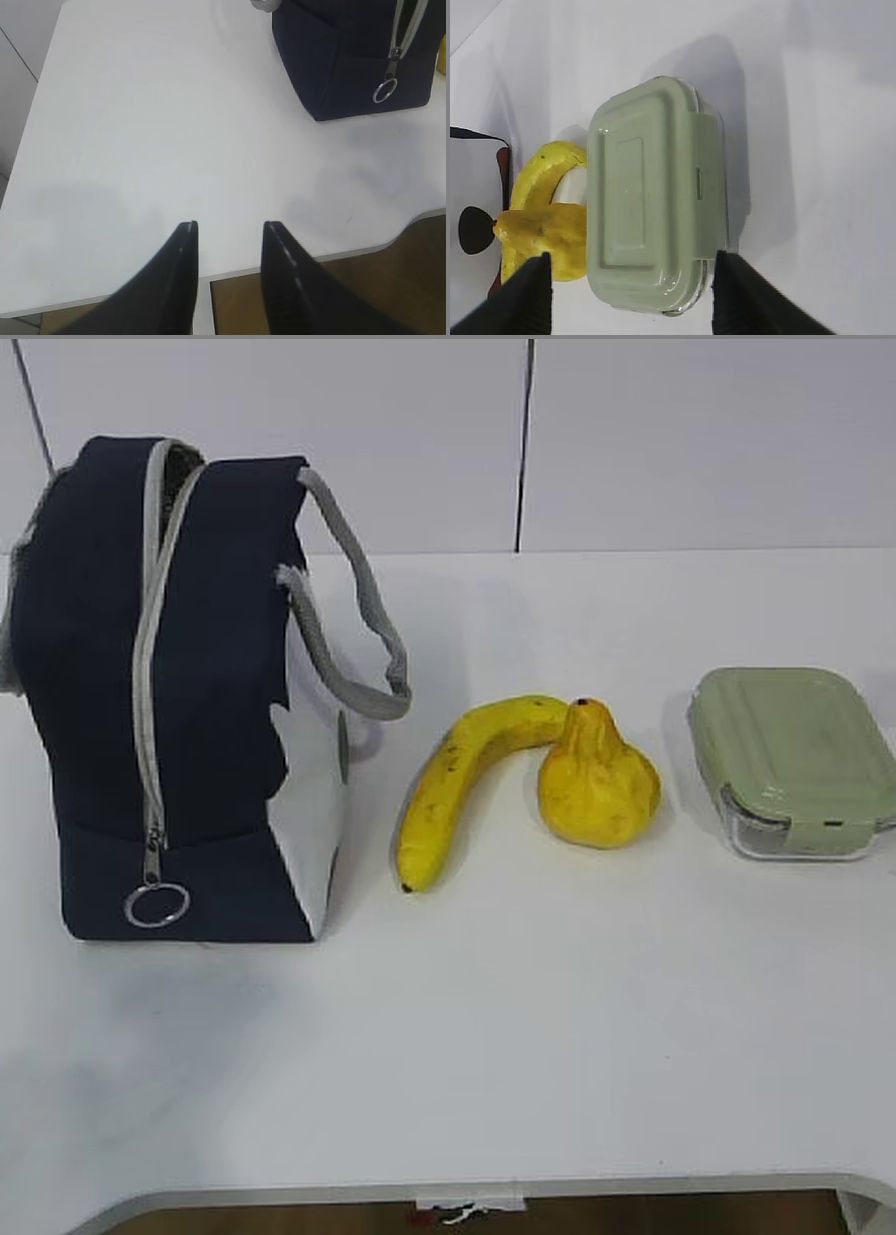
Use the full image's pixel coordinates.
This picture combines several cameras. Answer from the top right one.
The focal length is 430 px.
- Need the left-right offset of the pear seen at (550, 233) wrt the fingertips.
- left: 6 cm
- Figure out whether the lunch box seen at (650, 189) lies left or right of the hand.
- right
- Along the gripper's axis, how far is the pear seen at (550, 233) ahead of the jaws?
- 20 cm
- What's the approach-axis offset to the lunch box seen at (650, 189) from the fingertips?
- 13 cm
